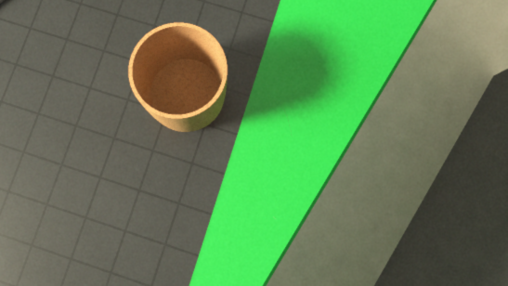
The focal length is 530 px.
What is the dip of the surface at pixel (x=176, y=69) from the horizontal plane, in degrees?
0
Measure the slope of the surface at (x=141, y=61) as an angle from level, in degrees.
89
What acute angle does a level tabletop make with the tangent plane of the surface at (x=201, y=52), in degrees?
88
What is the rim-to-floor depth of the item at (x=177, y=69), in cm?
5
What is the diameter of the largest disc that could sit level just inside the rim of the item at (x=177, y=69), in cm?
4
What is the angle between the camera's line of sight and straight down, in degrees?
8
